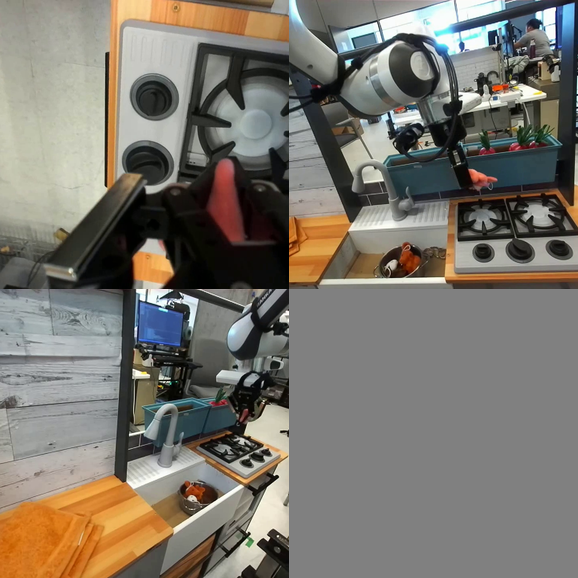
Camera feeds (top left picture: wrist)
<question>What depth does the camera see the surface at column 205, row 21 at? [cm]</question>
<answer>Roughly 26.3 centimeters</answer>
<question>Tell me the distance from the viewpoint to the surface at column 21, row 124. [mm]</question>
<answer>Roughly 1064 millimeters</answer>
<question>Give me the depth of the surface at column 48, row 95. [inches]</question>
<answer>Roughly 38.9 inches</answer>
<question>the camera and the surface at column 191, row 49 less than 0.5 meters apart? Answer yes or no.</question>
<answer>Yes</answer>
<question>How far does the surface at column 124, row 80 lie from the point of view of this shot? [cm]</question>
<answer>Roughly 29.3 centimeters</answer>
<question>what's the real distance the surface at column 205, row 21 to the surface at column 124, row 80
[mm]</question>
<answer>Roughly 94 millimeters</answer>
